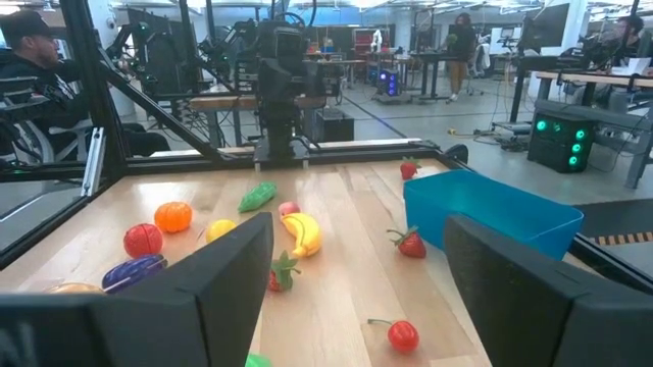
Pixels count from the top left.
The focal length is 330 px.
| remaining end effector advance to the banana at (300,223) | 30.9 cm |
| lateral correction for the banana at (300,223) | left |
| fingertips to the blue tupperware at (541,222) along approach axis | 28.2 cm |
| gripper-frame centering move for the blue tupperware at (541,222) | right by 26.5 cm and down by 14.1 cm |
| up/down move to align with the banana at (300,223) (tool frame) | down by 15.7 cm |
